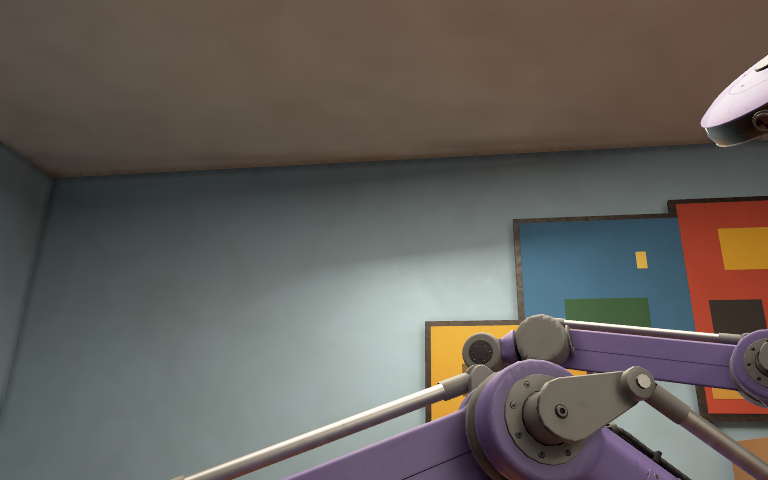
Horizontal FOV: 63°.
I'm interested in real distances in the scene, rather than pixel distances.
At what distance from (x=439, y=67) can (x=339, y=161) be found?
105.0 centimetres

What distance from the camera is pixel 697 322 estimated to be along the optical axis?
3.00 meters

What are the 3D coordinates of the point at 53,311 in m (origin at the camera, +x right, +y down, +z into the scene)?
(-1.911, 0.413, 3.597)

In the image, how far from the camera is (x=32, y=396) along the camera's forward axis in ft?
11.26

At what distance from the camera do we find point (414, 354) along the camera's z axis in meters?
3.21

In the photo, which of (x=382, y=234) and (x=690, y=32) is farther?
(x=382, y=234)

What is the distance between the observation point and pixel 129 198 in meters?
3.79

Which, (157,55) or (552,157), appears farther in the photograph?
(552,157)

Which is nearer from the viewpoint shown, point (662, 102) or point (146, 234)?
point (662, 102)

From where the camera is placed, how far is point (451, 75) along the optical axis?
9.321ft

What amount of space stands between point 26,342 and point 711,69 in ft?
12.56

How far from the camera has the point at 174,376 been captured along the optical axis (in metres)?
3.35

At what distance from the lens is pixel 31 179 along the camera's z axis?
12.228ft

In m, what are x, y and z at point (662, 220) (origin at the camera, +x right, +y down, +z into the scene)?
(1.434, -0.100, 3.202)

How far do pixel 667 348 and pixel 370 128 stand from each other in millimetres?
2510

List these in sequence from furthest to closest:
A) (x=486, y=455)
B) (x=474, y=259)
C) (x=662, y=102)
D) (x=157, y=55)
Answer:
(x=474, y=259) → (x=662, y=102) → (x=157, y=55) → (x=486, y=455)

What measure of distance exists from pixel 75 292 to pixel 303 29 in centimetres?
215.2

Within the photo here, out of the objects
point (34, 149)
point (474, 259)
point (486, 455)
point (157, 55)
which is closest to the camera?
point (486, 455)

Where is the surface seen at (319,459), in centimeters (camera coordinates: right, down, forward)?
(-32.1, 109.2, 309.3)

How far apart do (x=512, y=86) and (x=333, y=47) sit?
0.86 metres

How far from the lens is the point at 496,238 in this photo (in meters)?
3.36

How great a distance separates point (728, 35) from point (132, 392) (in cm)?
332.9

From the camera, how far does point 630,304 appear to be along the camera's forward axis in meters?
3.08
